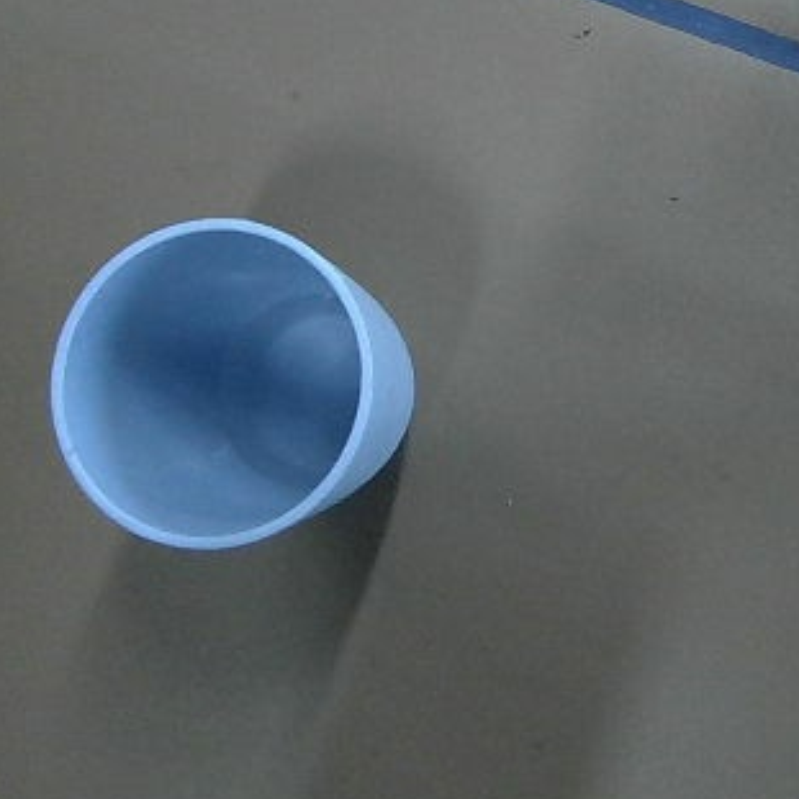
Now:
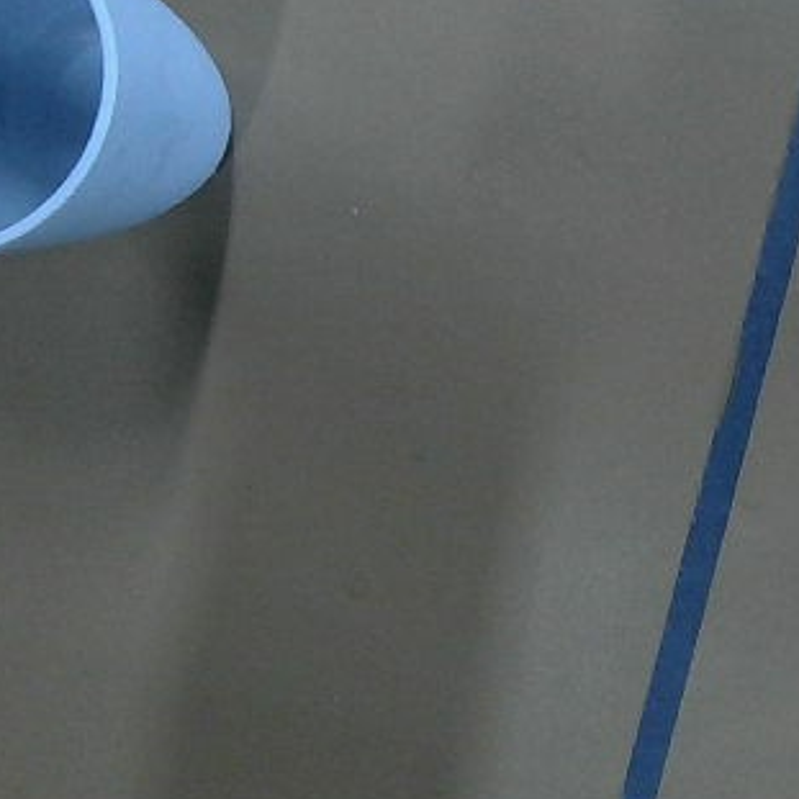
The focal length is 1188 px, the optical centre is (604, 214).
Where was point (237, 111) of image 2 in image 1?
[419, 396]
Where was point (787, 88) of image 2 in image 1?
out of view
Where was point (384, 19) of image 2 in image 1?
[560, 330]
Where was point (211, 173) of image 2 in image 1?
[393, 453]
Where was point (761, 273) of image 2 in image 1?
out of view
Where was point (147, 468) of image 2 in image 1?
[285, 721]
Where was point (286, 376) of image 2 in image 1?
[426, 650]
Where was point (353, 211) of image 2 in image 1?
[509, 502]
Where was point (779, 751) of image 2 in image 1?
out of view
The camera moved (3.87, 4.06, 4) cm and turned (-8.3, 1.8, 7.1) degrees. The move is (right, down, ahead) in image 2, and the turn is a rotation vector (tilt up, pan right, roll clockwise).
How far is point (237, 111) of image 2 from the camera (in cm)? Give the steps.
In image 1: (419, 396)
Lens distortion: small
Without the rotation = (419, 396) rotated by (8.3, -1.8, -7.1) degrees = (396, 247)
Disparity in x = 396 - 237 = 159 px
Pixels from centre = 396 - 604 = -208 px
Depth = (focal length · move right - pixels from centre · move ahead) / disparity = (1188 · 3.87 - (-208) · 4) / 159 = (4597.56 - (-832)) / 159 = 5429.56 / 159 = 34.1 cm
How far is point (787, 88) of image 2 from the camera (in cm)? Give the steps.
In image 1: out of view, so can't triangulate
Depth ≈ 33.9 cm
